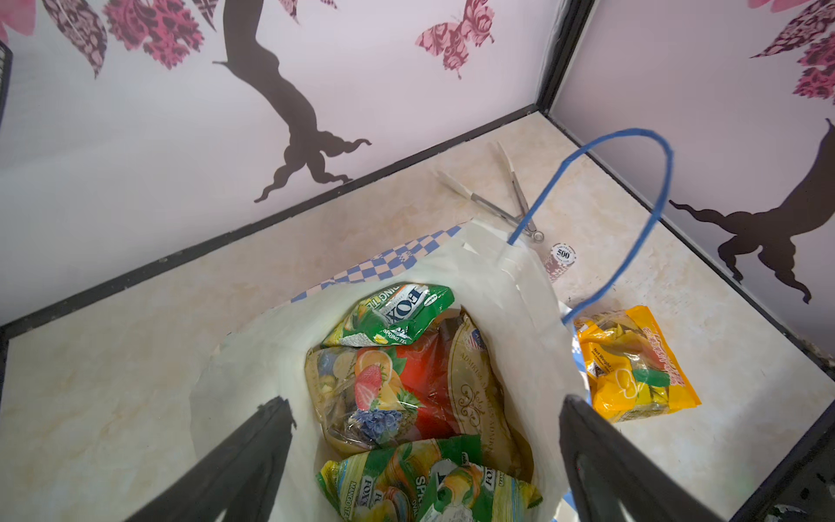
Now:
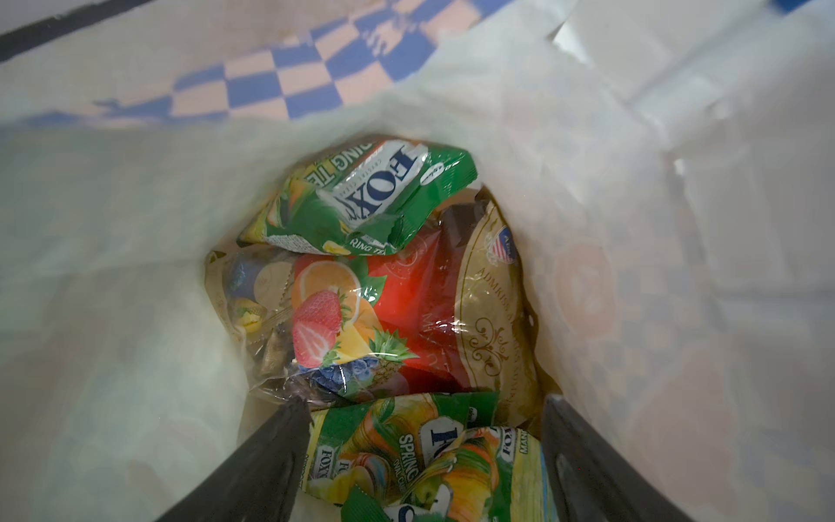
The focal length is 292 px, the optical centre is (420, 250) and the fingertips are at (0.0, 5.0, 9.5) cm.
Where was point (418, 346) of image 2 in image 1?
[426, 402]
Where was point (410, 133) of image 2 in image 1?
[419, 280]
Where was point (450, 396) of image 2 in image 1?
[448, 440]
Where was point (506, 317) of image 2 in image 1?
[481, 384]
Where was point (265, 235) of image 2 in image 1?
[341, 337]
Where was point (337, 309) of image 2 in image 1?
[379, 374]
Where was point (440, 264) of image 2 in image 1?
[438, 353]
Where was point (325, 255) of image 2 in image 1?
[373, 346]
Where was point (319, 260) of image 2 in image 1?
[370, 349]
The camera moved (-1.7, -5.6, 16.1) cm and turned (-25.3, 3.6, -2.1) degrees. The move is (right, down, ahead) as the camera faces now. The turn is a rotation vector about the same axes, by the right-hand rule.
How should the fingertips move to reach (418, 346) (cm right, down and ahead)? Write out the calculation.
Match in image 1: (426, 402)
Lens distortion: small, but non-square pixels can throw off triangulation
Depth by eye: about 19.8 cm
Right of the camera: about -0.1 cm
Down from the camera: about 6.1 cm
Offset = (right, down, depth) - fingertips = (-0.1, 6.1, 19.8) - (0.0, 5.0, 9.5) = (-0.1, 1.1, 10.3) cm
Between the fingers? no
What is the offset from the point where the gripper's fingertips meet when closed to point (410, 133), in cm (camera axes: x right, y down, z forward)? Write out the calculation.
Match in image 1: (419, 280)
Lens distortion: small, but non-square pixels can throw off triangulation
Depth by eye: about 19.2 cm
Right of the camera: about -0.7 cm
Down from the camera: about -7.2 cm
Offset = (right, down, depth) - fingertips = (-0.7, -7.2, 19.2) - (0.0, 5.0, 9.5) = (-0.7, -12.2, 9.7) cm
Between the fingers? no
